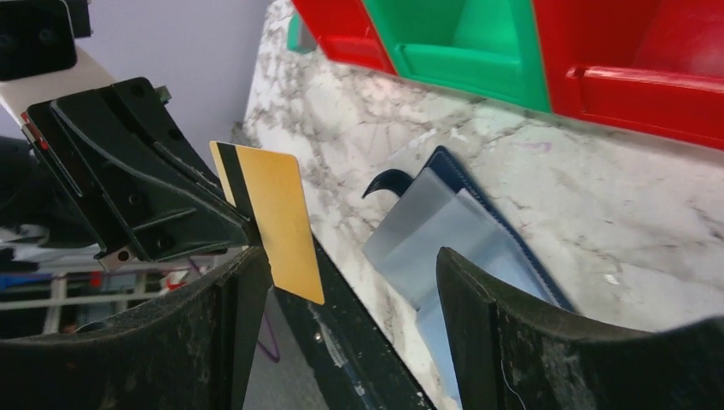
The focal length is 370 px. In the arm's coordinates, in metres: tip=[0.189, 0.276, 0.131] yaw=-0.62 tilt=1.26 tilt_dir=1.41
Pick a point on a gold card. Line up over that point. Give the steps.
Gold card: pixel (259, 175)
Spot straight below the gripper: (514, 255)
Error right in the picture ≈ -0.033 m
Error up in the picture ≈ 0.036 m
Picture right, in the arm's axes = (cos(yaw), sin(yaw)) = (cos(-0.62), sin(-0.62)) = (0.814, -0.581)
Picture up, in the arm's axes = (-sin(yaw), cos(yaw)) = (0.581, 0.814)
Move = error right * picture right + error up * picture up = -0.033 * (0.814, -0.581) + 0.036 * (0.581, 0.814) = (-0.006, 0.048) m
New position = tip + move = (0.189, 0.276) + (-0.006, 0.048) = (0.183, 0.324) m
Distance to move = sqrt((-0.006)^2 + 0.048^2) = 0.048 m
Lined up before moving (within 0.02 m)? 0.048 >= 0.02, so no
